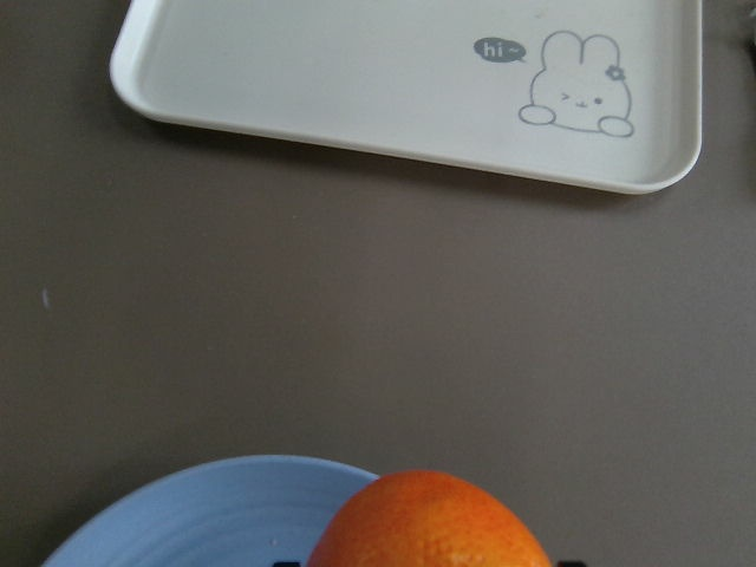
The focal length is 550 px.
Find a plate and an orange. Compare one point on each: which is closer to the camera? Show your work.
Plate: pixel (579, 93), depth: about 29.3 cm
Orange: pixel (414, 519), depth: about 13.4 cm
Depths: 13.4 < 29.3
Closer to the camera: orange
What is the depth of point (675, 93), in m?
0.29
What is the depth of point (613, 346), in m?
0.26
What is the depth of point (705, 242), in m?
0.27
